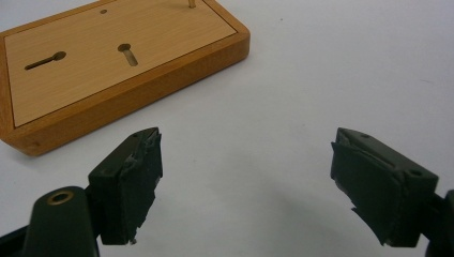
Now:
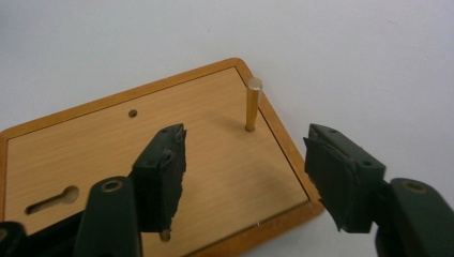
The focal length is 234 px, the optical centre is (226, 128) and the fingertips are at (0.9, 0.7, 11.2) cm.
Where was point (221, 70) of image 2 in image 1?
out of view
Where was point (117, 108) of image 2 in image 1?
[91, 10]
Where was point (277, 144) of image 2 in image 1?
[213, 10]
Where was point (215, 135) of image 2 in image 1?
[166, 13]
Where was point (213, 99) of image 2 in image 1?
out of view
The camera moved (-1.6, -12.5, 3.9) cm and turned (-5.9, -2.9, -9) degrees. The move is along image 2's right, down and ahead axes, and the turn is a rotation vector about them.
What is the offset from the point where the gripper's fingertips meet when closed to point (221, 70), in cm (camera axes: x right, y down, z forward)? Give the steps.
Match in image 1: out of view, so can't triangulate
Estimated depth ≈ 16.7 cm
Right of the camera = (x − centre x) × depth ÷ focal length = (221 − 226) × 16.7 ÷ 234 = -0.4 cm
Down from the camera = (y − centre y) × depth ÷ focal length = (70 − 128) × 16.7 ÷ 234 = -4.1 cm
Offset = (right, down, depth) − fingertips = (-0.4, -4.1, 16.7) − (0.9, 0.7, 11.2) = (-1.3, -4.8, 5.5) cm
Between the fingers? no
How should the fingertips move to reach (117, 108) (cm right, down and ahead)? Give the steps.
Match in image 1: (91, 10)
Lens distortion: small
Without the rotation = (91, 10) rotated by (5.9, 2.9, 9) degrees = (121, -38)
Disparity in y = -38 − 108 = -146 px
Pixels from centre = -38 − 128 = -166 px
Depth = (focal length × move down − pixels from centre × move ahead) ÷ disparity = (234 × (-12.5) − (-166) × 3.9) ÷ (-146) = (-2925 − (-647.4)) ÷ (-146) = -2277.6 ÷ (-146) = 15.6 cm
Right of the camera = (x − centre x) × depth ÷ focal length = (117 − 226) × 15.6 ÷ 234 = -7.3 cm
Down from the camera = (y − centre y) × depth ÷ focal length = (108 − 128) × 15.6 ÷ 234 = -1.3 cm
Offset = (right, down, depth) − fingertips = (-7.3, -1.3, 15.6) − (0.9, 0.7, 11.2) = (-8.2, -2.0, 4.4) cm
Between the fingers? no
